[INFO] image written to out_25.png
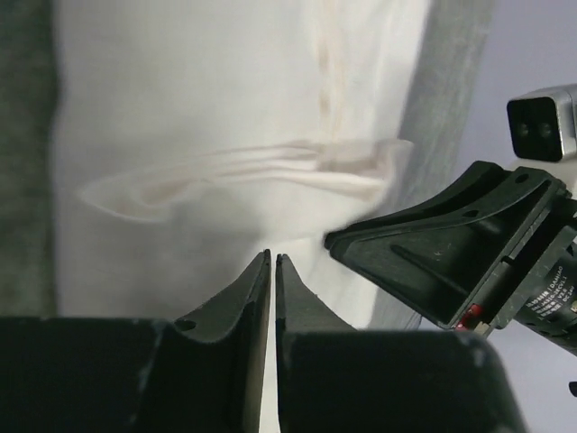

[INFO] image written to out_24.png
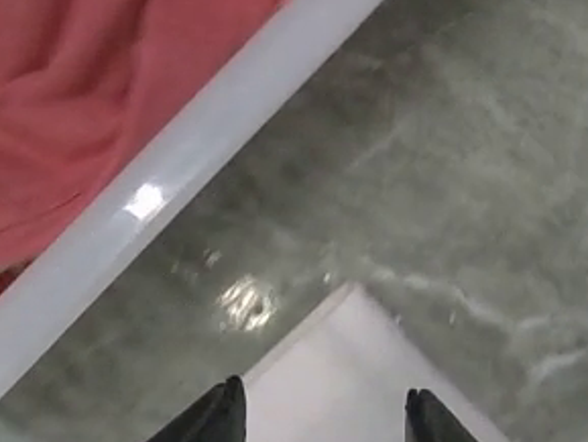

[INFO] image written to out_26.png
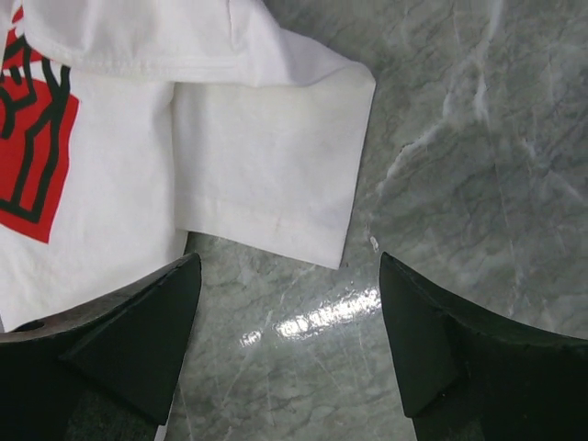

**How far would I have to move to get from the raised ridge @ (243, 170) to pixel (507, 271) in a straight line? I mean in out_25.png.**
15.4 centimeters

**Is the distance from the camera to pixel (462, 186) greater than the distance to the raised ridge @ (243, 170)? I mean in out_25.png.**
yep

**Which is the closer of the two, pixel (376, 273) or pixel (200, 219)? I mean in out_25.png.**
pixel (200, 219)

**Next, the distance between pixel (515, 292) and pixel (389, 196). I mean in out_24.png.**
5.4 centimeters

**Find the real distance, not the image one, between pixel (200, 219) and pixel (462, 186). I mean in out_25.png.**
16.7 centimeters

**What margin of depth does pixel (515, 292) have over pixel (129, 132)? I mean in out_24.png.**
9.0 centimeters

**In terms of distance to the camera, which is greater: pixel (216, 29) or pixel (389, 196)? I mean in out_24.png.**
pixel (389, 196)

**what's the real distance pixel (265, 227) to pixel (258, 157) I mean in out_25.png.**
3.9 centimeters

